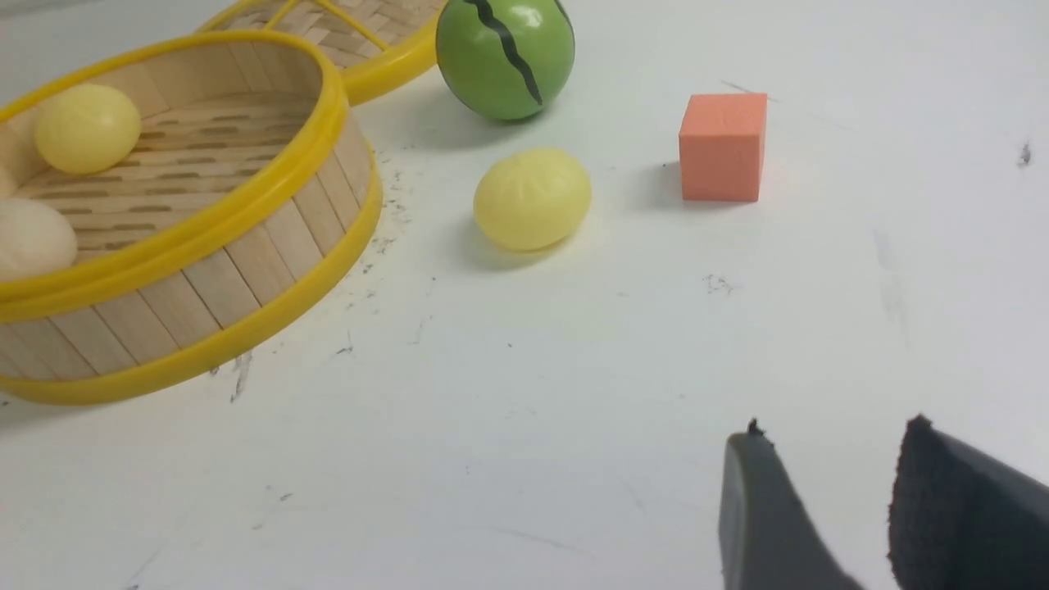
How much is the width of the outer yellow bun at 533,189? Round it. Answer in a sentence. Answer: A grasp on the outer yellow bun at 533,189 requires a jaw opening of about 5 centimetres.
